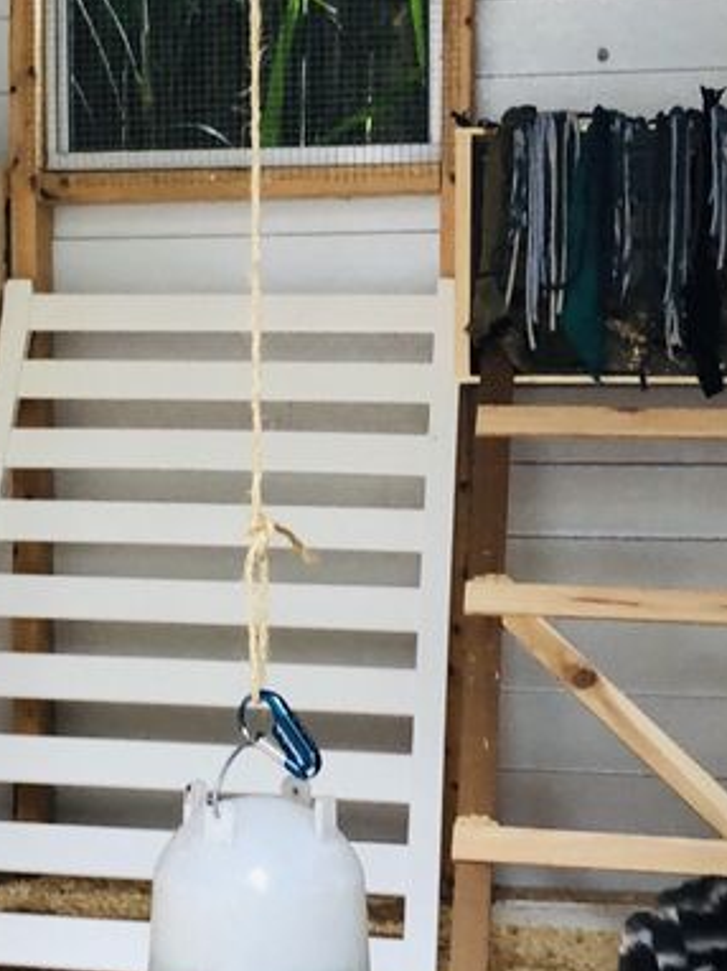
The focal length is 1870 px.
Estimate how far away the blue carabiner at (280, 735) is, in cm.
229.1
